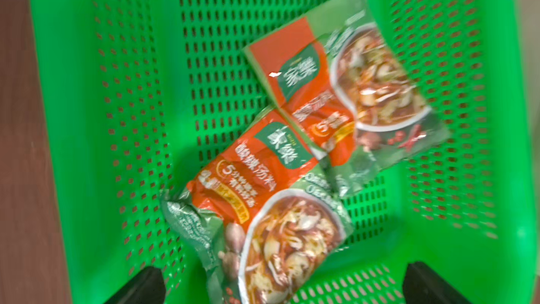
Input: Right or left: which way to slide the gripper toward the green basket at (x=84, y=89)?
A. right
B. left
Output: B
Input: Along the direction of approach, how far does the green basket at (x=84, y=89) lie ahead of the tips?
A. 101 millimeters
B. 27 millimeters
C. 14 millimeters
D. 52 millimeters
Output: D
